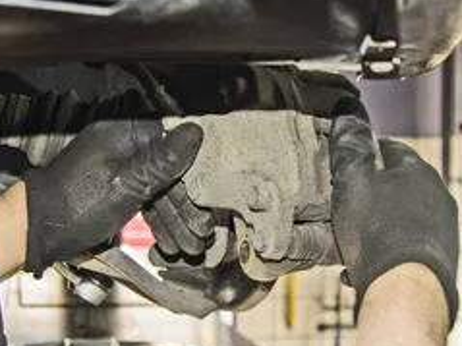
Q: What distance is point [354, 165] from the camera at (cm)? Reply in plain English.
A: The depth is 99.3 centimetres.
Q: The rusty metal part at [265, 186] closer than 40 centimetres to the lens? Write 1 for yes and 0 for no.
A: 0
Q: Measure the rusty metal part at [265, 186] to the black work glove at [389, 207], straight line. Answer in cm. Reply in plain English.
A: I'd say 10.1 centimetres.
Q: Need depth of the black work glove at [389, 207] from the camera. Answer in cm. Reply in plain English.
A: 95.6 centimetres or so.
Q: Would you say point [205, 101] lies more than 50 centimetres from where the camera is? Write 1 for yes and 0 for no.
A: 1
